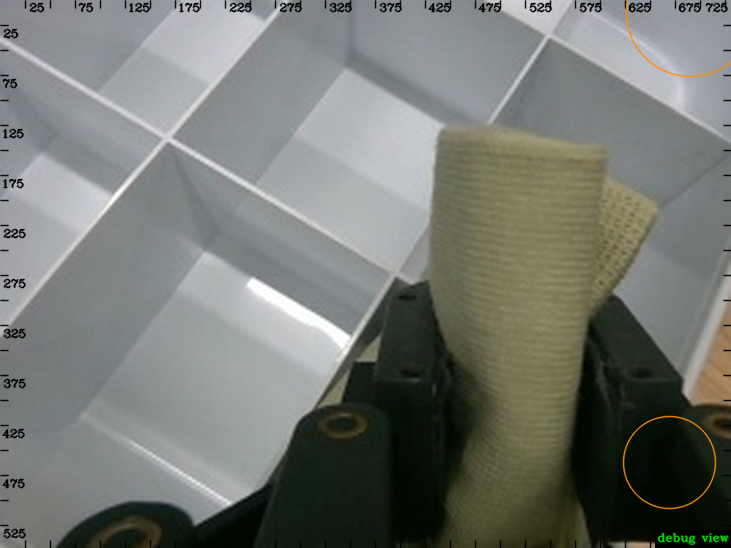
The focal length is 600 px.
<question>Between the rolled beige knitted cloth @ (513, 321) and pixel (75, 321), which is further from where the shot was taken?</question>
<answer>pixel (75, 321)</answer>
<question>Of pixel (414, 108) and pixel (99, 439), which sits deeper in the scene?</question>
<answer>pixel (414, 108)</answer>
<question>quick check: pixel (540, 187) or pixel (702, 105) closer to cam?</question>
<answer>pixel (540, 187)</answer>
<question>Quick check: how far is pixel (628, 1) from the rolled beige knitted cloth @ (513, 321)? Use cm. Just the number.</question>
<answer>19.1</answer>
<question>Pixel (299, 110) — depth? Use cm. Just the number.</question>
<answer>20.0</answer>
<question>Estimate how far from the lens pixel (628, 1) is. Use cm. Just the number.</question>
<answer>21.2</answer>
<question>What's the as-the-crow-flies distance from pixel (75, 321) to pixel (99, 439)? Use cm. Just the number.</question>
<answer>4.3</answer>
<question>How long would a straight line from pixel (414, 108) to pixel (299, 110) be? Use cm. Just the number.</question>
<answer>4.0</answer>
